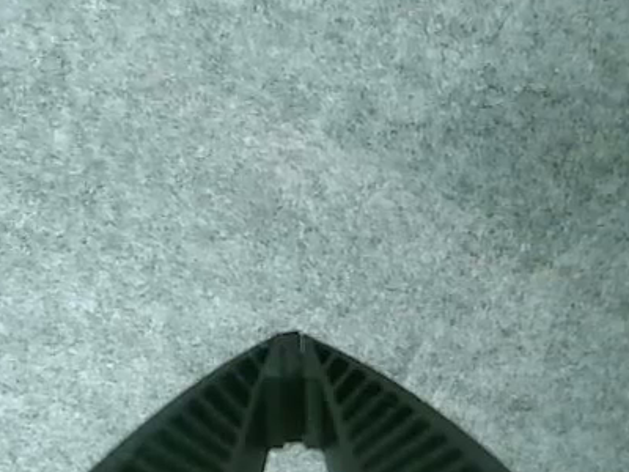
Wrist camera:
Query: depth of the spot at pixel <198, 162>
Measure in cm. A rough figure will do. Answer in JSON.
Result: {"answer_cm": 24}
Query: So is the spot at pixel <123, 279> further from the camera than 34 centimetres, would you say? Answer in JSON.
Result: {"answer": false}
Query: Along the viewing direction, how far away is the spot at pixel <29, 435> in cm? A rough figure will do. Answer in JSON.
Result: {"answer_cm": 25}
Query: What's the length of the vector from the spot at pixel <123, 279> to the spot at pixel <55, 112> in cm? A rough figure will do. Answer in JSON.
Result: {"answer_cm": 6}
